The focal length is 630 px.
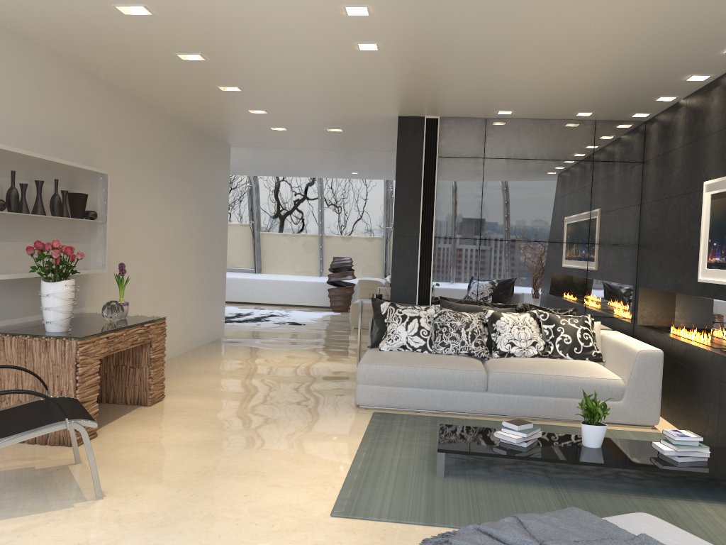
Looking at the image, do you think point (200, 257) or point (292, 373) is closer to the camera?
point (292, 373)

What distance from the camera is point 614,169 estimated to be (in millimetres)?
6659

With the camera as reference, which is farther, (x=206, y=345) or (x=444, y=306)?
(x=206, y=345)

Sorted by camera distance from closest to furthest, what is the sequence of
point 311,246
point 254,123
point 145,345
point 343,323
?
point 145,345, point 254,123, point 343,323, point 311,246

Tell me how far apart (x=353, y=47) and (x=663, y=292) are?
13.7 ft

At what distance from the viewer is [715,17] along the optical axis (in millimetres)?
3756

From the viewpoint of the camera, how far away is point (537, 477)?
4037 mm

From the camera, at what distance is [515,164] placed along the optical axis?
22.2 feet

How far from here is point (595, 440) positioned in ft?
13.5

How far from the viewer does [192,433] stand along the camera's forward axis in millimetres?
4692

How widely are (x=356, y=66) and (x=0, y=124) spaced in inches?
105

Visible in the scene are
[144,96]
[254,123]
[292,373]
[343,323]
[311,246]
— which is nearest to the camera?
[144,96]

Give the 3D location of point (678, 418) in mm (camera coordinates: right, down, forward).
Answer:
(2715, 1252, 5404)

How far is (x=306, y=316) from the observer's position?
12894 millimetres

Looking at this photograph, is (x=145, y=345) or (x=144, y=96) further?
(x=144, y=96)

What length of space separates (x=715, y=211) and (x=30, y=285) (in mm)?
5363

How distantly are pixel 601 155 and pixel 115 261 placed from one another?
5.13 meters

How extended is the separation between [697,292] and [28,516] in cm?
497

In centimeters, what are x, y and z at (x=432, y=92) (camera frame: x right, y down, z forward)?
(65, -166, 581)

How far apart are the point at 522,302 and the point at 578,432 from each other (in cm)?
194

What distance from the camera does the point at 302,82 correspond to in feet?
18.6

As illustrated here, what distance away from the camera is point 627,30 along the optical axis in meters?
4.04

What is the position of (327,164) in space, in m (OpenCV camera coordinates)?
(-0.63, -1.91, 11.12)
